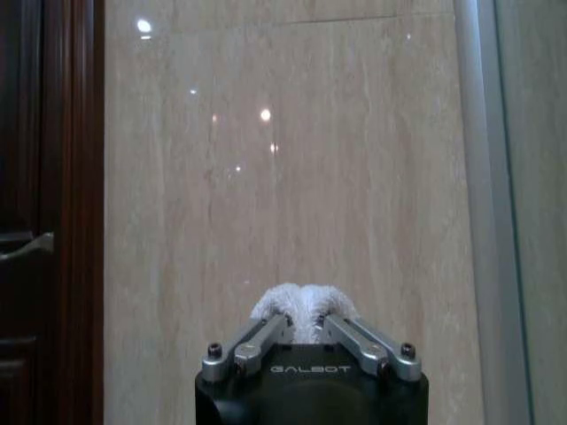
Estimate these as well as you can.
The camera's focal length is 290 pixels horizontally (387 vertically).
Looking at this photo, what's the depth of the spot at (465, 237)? 15in
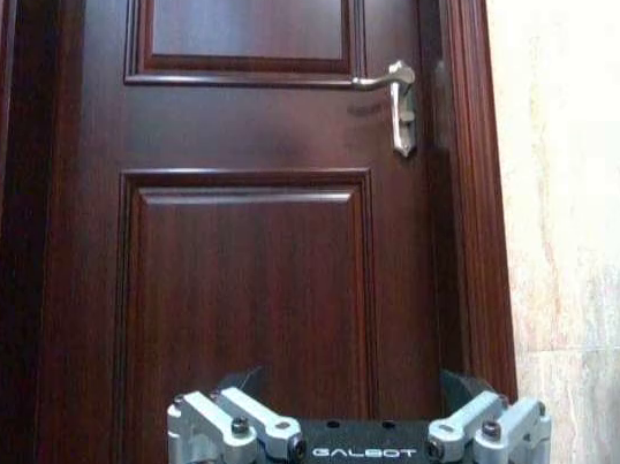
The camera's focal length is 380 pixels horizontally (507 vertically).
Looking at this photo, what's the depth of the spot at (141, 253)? 26in
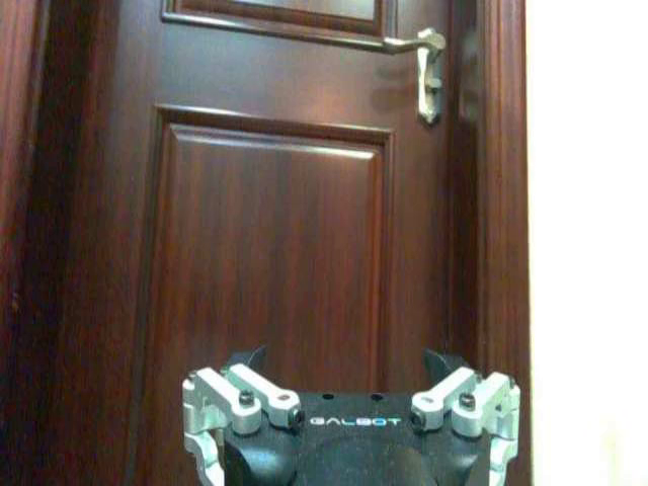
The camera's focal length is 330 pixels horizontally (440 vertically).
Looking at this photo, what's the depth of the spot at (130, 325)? 22in
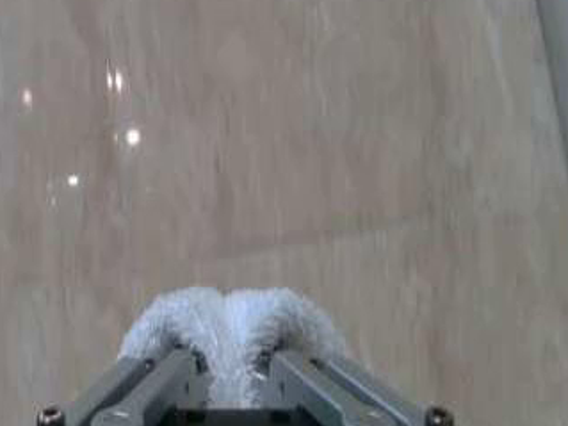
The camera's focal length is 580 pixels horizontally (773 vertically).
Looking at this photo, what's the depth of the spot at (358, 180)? 13in
